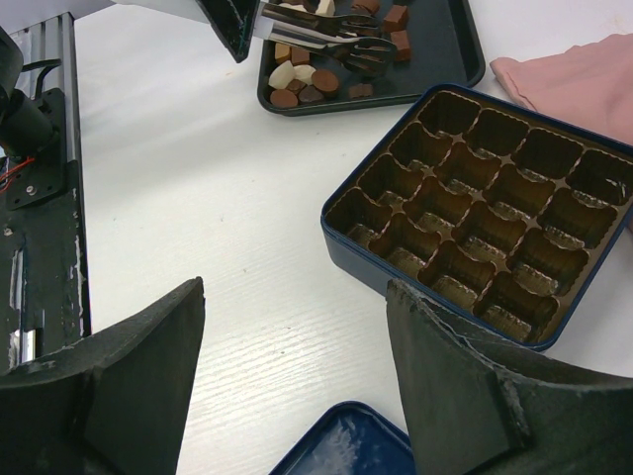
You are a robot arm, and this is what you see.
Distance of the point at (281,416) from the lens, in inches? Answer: 12.5 in
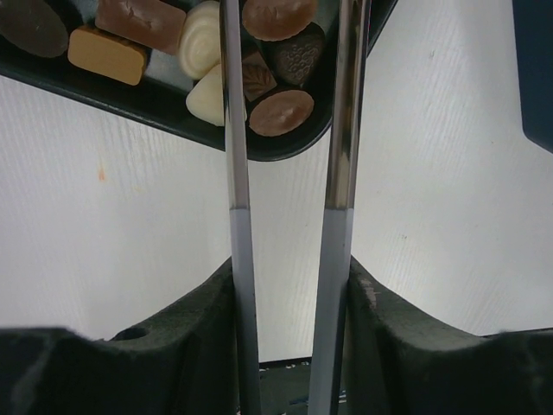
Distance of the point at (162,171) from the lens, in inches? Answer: 9.2 in
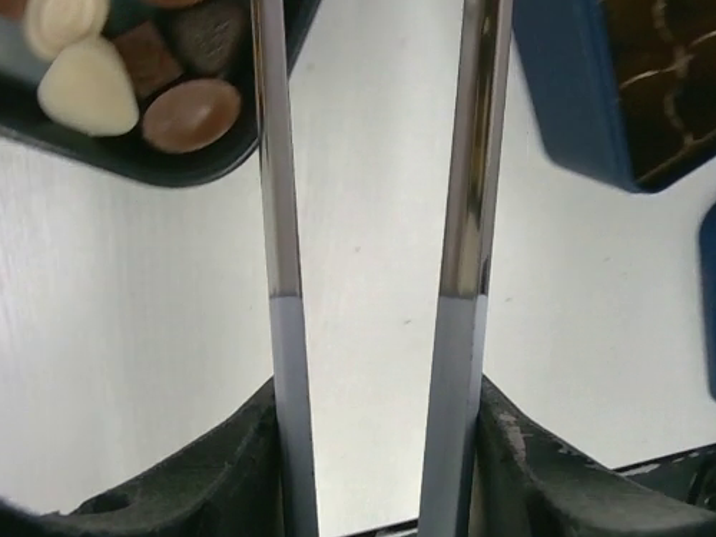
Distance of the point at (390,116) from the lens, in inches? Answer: 11.2 in
